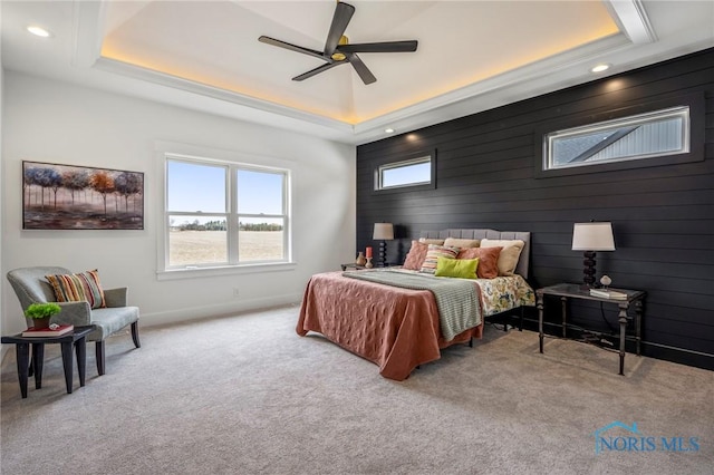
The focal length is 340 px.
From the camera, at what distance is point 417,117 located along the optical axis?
4746 mm

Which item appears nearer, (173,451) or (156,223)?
(173,451)

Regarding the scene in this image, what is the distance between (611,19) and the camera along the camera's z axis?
2.82 metres

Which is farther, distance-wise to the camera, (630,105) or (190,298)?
(190,298)

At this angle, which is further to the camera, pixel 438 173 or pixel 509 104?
pixel 438 173

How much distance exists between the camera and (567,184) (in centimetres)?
371

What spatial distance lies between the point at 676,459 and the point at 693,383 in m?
1.29

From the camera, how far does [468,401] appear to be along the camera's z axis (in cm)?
231

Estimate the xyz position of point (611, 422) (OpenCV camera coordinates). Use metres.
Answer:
(1.54, 1.12, 2.06)

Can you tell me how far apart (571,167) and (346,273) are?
2.69 metres

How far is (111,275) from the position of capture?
3.90 metres

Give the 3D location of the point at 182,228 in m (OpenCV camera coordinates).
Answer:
(-2.31, -0.13, 4.52)

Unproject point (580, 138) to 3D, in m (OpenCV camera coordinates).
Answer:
(2.42, -1.07, 3.69)

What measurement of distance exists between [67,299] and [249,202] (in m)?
2.61

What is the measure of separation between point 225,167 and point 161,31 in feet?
6.01

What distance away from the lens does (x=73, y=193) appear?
363 centimetres

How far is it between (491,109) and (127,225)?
465cm

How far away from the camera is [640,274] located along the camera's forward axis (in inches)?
127

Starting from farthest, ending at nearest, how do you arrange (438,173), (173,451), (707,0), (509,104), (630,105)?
1. (438,173)
2. (509,104)
3. (630,105)
4. (707,0)
5. (173,451)

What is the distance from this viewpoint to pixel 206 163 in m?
4.72

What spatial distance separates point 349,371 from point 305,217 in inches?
130

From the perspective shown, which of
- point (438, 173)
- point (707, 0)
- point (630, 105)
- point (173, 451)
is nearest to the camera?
point (173, 451)

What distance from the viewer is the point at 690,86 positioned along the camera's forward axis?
117 inches
